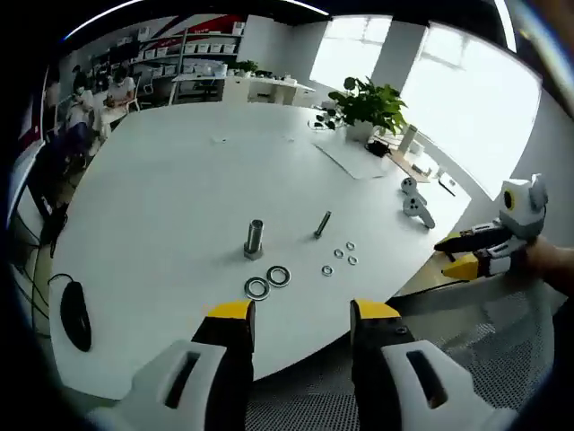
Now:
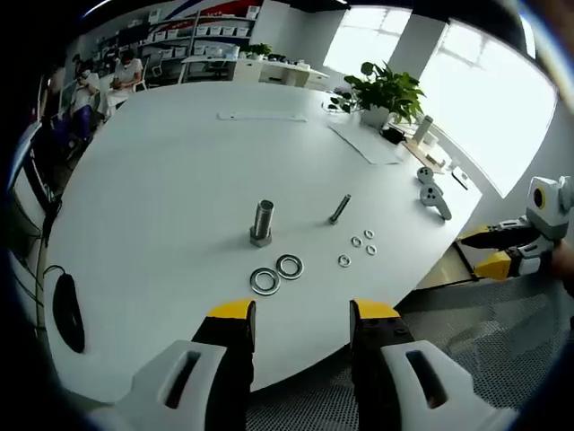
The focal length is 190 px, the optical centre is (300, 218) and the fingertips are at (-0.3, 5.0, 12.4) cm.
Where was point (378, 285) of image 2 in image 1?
[359, 292]
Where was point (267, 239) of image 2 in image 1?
[259, 252]
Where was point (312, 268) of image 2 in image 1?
[299, 277]
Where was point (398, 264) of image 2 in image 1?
[379, 272]
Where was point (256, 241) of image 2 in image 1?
[249, 255]
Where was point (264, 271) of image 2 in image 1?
[256, 280]
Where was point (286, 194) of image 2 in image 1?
[275, 212]
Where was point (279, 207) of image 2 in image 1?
[268, 224]
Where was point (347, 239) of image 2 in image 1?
[330, 251]
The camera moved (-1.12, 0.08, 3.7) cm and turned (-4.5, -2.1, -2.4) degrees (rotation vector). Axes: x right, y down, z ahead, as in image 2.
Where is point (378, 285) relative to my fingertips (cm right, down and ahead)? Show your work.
Same point in image 1: (359, 292)
Lens distortion: too large to triangulate
Estimated depth ≈ 26.0 cm
Right of the camera ≈ 12.0 cm
Down from the camera ≈ 10.4 cm
Offset = (right, down, depth) − fingertips = (12.0, 10.4, 26.0) − (-0.3, 5.0, 12.4) = (12.3, 5.4, 13.6) cm
Would closing now pinch that exact spot? no
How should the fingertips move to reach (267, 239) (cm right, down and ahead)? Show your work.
Same point in image 1: (259, 252)
Lens distortion: small
Without the rotation = (259, 252) rotated by (4.5, 2.1, 2.4) degrees = (266, 235)
Disparity in y = 235 − 239 = -4 px, too small to triangulate
Estimated depth ≈ 24.8 cm
Right of the camera = (x − centre x) × depth / focal length = (267 − 300) × 24.8 / 190 = -4.3 cm
Down from the camera = (y − centre y) × depth / focal length = (239 − 218) × 24.8 / 190 = 2.7 cm
Offset = (right, down, depth) − fingertips = (-4.3, 2.7, 24.8) − (-0.3, 5.0, 12.4) = (-4.0, -2.3, 12.4) cm
Would closing now pinch that exact spot? no
